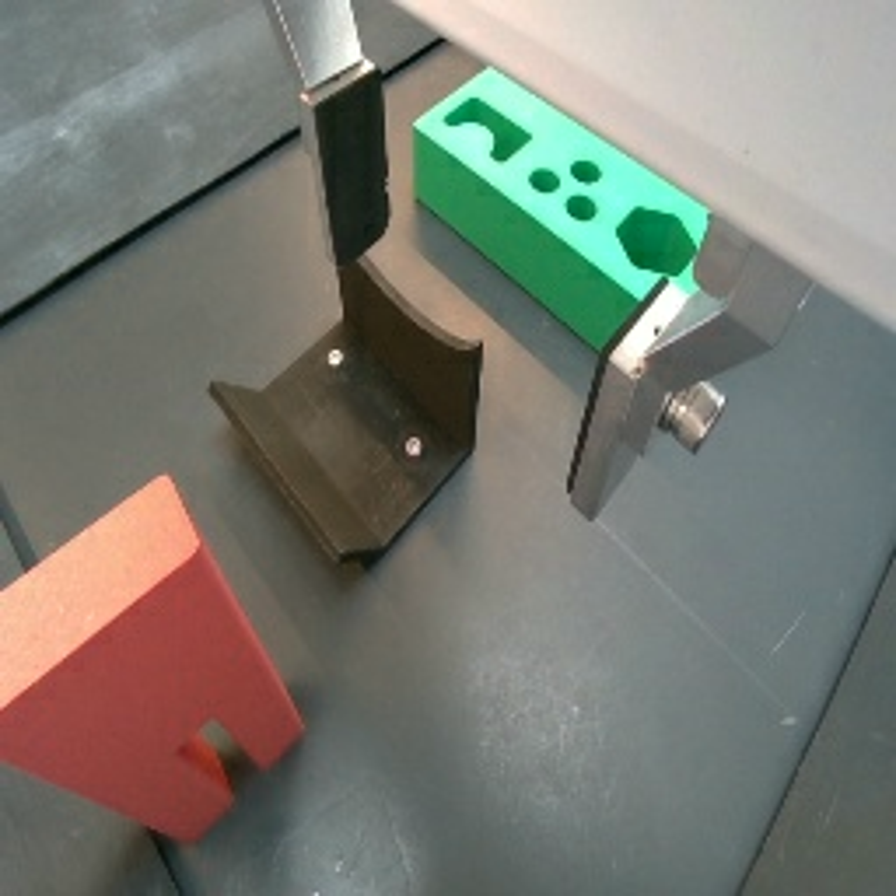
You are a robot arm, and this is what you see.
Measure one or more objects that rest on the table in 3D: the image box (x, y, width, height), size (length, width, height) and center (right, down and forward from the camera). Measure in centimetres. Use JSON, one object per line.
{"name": "black plastic bracket", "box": [210, 259, 273, 305], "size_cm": [11.8, 10.5, 5.9], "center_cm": [-6.1, -1.7, 32.0]}

